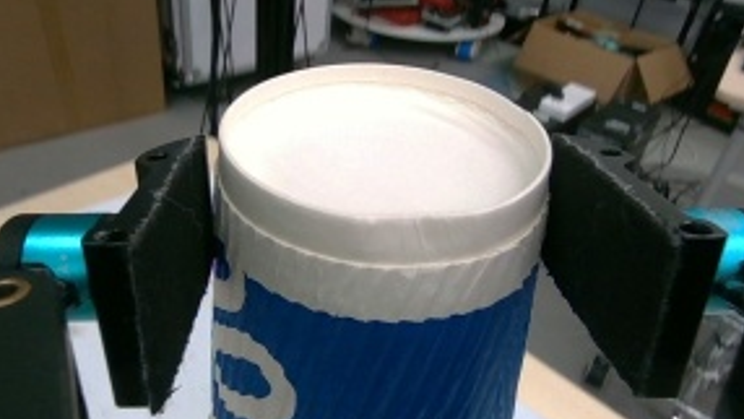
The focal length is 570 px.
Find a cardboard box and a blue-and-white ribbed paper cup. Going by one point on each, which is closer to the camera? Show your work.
Cardboard box: pixel (578, 48), depth ≈ 242.0 cm
Blue-and-white ribbed paper cup: pixel (342, 277), depth ≈ 8.0 cm
Depths: 8.0 < 242.0
Closer to the camera: blue-and-white ribbed paper cup
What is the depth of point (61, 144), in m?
2.032
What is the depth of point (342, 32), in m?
3.150
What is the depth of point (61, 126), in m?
2.032
